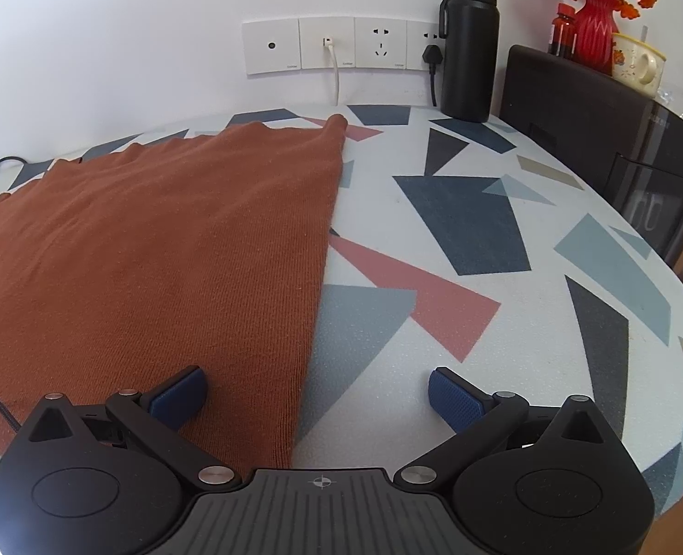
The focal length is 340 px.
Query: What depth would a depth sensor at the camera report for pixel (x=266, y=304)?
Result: 186 millimetres
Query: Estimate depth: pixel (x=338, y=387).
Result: 155 millimetres
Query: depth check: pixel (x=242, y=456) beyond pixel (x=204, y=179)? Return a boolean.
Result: False
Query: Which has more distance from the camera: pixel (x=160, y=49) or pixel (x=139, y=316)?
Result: Pixel (x=160, y=49)
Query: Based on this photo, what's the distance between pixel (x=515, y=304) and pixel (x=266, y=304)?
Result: 149 millimetres
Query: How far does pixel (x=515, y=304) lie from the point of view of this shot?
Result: 194 millimetres
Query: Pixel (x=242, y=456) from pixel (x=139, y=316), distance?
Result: 108 millimetres
